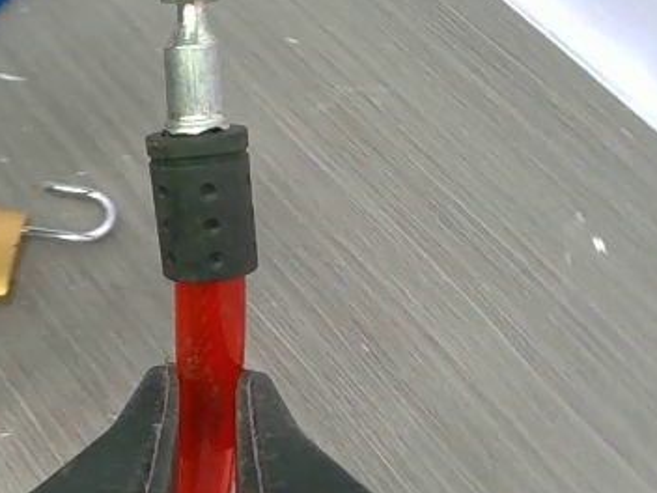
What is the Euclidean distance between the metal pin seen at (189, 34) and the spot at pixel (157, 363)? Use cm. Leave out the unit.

23.8

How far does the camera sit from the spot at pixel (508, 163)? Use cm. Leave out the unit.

46.3

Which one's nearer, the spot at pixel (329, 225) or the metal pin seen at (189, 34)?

metal pin seen at (189, 34)

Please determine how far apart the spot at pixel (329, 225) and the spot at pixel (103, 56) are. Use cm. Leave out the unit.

17.0

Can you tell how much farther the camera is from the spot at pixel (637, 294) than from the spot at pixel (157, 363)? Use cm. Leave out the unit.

9.4

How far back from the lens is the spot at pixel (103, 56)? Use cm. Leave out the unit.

43.1

